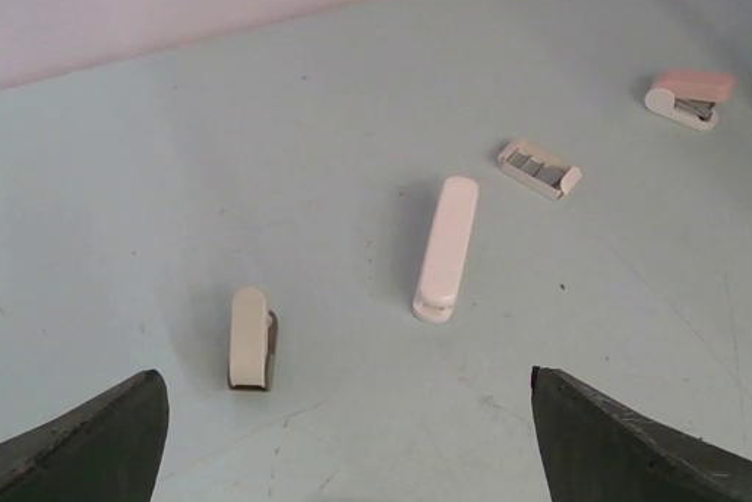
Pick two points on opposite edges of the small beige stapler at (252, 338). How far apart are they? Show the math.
True size ~ 6.5 cm
Endpoints: (251, 388), (255, 287)
Size in the image = sqrt((255 - 251)**2 + (388 - 287)**2) = 101 px
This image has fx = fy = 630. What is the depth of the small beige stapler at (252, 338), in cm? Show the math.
Depth = focal length * true size / size in the image = 630 * 6.5 / 101 = 40.5 cm
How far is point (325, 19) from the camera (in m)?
0.63
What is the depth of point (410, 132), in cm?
55.4
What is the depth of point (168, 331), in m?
0.45
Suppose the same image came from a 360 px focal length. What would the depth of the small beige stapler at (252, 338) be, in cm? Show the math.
Depth = focal length * true size / size in the image = 360 * 6.5 / 101 = 23.2 cm
